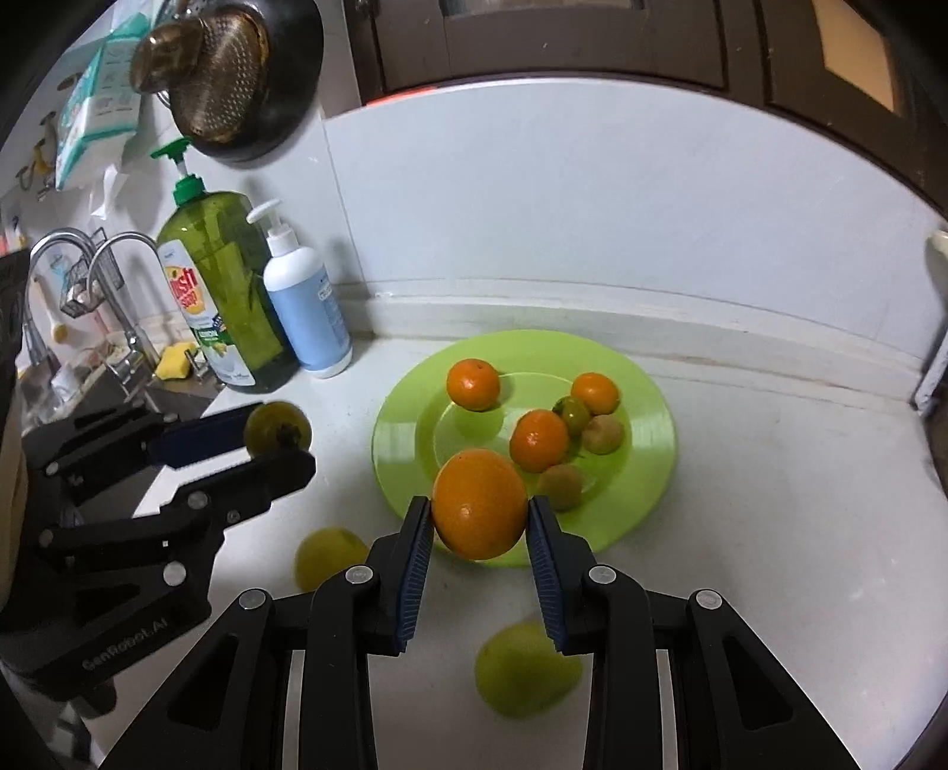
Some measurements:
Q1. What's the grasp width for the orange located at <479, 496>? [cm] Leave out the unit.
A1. 3.0

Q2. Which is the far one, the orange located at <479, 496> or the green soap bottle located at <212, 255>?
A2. green soap bottle

